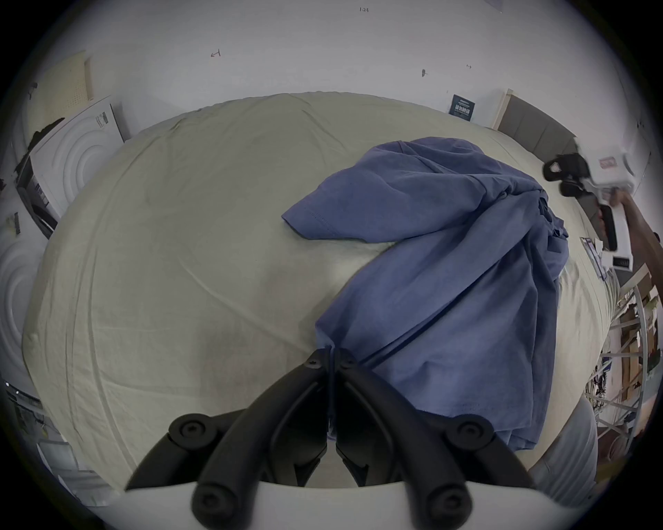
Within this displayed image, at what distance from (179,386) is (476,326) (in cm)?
22.3

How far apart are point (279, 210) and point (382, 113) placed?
459 mm

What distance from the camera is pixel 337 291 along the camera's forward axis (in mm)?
133

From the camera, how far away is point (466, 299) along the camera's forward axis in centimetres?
13.7

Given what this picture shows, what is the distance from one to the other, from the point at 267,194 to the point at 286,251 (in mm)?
74

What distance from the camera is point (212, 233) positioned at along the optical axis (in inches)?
5.97

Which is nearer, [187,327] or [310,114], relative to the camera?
[187,327]

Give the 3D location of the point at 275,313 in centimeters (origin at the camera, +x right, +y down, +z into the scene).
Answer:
(-3.7, 3.1, 12.2)

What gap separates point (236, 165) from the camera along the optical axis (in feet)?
0.692

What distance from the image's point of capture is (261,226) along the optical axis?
0.158 meters

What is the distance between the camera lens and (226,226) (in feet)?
0.514

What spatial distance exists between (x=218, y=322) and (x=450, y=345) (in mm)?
164

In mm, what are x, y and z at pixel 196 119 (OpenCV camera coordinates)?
(-420, -456, 398)

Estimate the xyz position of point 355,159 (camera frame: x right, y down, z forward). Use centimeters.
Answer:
(3.0, -13.6, 22.7)

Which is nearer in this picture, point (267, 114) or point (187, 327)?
point (187, 327)

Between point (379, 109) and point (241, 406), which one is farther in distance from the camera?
point (379, 109)

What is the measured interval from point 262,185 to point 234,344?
0.157m

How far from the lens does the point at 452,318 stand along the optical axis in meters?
0.129

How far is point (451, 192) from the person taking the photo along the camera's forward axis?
0.157 metres

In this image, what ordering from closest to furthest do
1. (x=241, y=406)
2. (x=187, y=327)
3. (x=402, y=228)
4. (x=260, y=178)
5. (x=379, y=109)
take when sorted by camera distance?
(x=241, y=406) → (x=187, y=327) → (x=402, y=228) → (x=260, y=178) → (x=379, y=109)

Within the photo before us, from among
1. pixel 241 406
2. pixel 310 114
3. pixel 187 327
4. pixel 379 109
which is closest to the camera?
pixel 241 406

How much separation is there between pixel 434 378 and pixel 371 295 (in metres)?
0.076

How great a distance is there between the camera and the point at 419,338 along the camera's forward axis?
0.123 m
